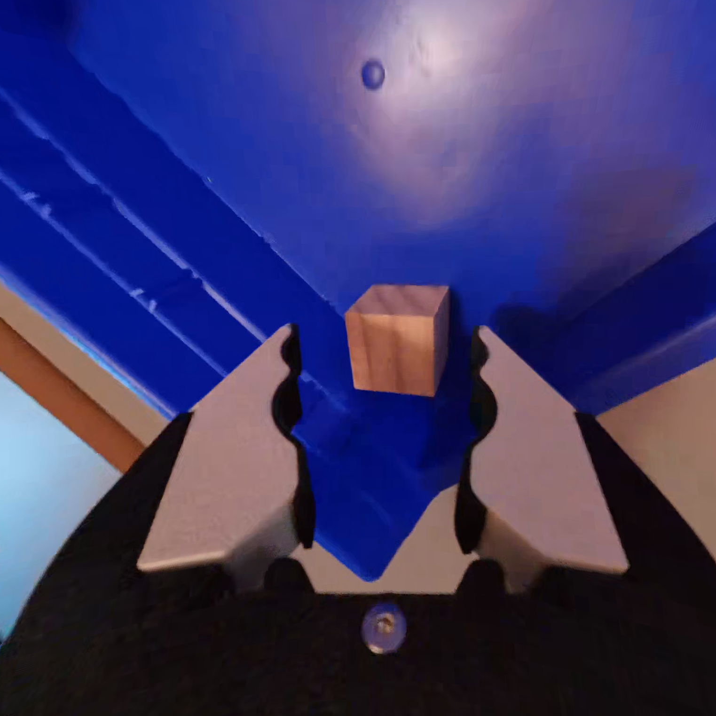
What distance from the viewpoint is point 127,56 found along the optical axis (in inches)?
7.37

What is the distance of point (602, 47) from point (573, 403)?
0.12 metres

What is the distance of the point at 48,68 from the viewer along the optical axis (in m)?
0.18

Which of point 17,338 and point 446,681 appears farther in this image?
point 17,338

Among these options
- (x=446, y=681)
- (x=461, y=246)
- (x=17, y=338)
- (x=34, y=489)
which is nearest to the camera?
(x=446, y=681)

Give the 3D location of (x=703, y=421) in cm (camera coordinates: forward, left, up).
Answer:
(16.6, -16.5, -3.0)

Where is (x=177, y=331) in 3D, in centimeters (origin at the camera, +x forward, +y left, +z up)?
(15.5, 7.0, 1.0)

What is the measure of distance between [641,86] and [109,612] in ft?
0.65

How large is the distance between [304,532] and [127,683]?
0.110 feet

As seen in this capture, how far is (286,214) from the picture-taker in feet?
0.64

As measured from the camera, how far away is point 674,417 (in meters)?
0.17

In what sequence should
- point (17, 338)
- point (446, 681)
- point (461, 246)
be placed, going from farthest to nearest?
point (17, 338) > point (461, 246) > point (446, 681)

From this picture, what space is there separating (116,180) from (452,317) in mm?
161

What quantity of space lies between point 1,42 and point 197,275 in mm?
123

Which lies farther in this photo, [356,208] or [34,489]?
[34,489]

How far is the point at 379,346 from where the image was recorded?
16.4cm

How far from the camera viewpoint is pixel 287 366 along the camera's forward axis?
0.11m

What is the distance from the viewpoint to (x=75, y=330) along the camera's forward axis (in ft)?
0.45

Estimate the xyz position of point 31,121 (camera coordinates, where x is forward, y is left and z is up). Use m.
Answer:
(0.164, 0.128, 0.094)

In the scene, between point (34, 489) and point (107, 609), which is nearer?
point (107, 609)

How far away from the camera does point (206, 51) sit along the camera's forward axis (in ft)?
0.57

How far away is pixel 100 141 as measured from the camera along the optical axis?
0.588 feet

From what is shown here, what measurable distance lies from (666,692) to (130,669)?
0.214ft
